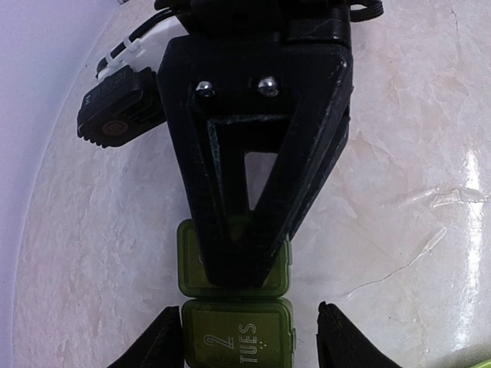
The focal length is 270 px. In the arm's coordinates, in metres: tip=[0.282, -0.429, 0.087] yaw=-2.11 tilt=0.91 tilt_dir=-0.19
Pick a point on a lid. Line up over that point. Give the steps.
Lid: pixel (227, 335)
Where the gripper would land: (249, 318)
Gap right in the image: about -0.004 m
Gap up in the image: about -0.005 m
Image right, in the arm's axes = (cos(yaw), sin(yaw)) = (cos(-2.11), sin(-2.11)) = (-0.513, -0.858)
Image up, in the arm's axes = (-sin(yaw), cos(yaw)) = (0.858, -0.513)
Move = gap right * image right + gap up * image up = -0.004 * (-0.513, -0.858) + (-0.005) * (0.858, -0.513) = (-0.002, 0.006) m
New position = tip + move = (0.282, -0.429) + (-0.002, 0.006) = (0.280, -0.423) m
Distance to move = sqrt((-0.002)^2 + 0.006^2) = 0.006 m
Lined up before the move (within 0.02 m)? 0.006 < 0.02, so yes
